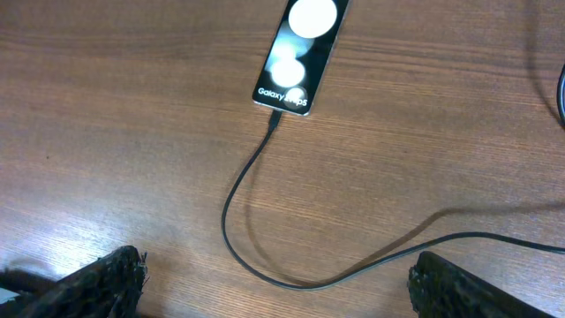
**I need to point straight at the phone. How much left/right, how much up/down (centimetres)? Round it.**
Right: 2cm / up: 4cm

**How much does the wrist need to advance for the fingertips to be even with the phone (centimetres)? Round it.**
28cm

